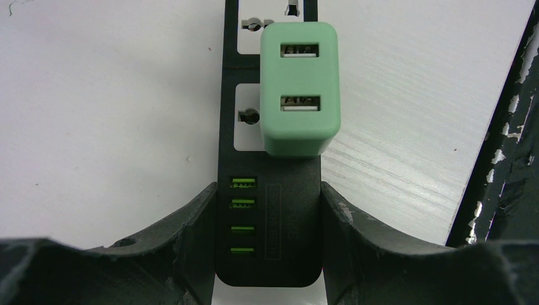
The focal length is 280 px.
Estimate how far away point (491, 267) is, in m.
0.035
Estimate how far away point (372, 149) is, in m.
0.159
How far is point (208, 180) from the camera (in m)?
0.159
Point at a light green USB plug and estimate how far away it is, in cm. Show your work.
Position in the image: (300, 95)
Edge pixels: (260, 89), (339, 89)
Apparent size = 339 - 260 = 79 px
True size ≈ 2.4 cm
Distance = focal length × true size / apparent size = 280 × 2.4 / 79 = 8.5 cm
